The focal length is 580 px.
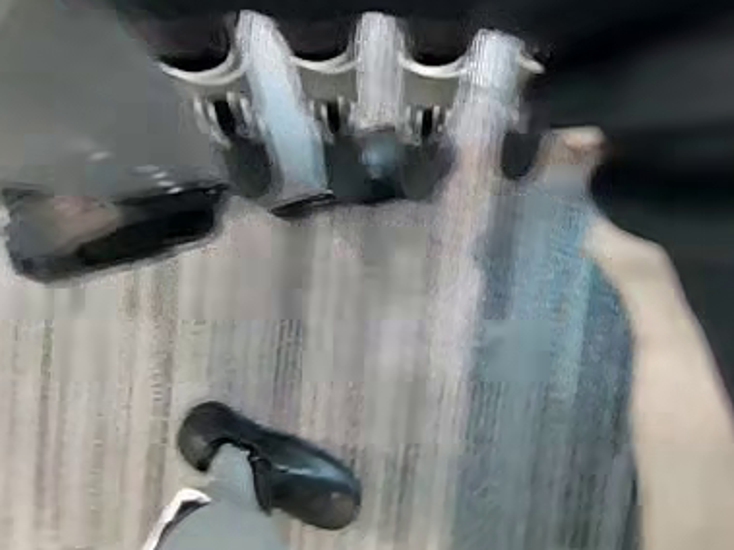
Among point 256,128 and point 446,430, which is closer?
point 256,128

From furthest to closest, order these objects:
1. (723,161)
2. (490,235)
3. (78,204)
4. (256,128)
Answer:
(490,235) → (78,204) → (256,128) → (723,161)

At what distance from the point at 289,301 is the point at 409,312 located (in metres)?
0.128

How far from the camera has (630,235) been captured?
0.287 feet

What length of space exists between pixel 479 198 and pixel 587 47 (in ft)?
1.799

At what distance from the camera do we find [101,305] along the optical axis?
0.623 m

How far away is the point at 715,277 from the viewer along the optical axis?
0.085 meters

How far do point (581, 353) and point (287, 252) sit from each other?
1.101 ft

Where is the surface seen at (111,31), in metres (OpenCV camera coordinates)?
(-0.063, -0.060, 0.143)

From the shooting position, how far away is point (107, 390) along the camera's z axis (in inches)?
25.00

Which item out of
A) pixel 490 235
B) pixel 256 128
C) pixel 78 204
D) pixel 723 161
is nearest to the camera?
pixel 723 161

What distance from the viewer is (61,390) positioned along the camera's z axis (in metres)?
0.631

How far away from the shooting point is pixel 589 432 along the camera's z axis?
2.122ft

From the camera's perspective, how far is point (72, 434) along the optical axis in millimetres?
638

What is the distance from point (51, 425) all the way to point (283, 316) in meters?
0.268

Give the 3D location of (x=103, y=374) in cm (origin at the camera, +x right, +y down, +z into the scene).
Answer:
(-27.8, 10.4, 63.3)

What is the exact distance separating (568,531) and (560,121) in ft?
2.247

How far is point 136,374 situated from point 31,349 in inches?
4.21

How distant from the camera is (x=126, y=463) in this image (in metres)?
0.642

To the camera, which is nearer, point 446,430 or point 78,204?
point 78,204

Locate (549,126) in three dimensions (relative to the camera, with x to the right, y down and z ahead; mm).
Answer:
(25, -21, 80)

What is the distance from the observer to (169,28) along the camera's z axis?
0.304 feet

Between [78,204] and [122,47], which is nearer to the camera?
[122,47]
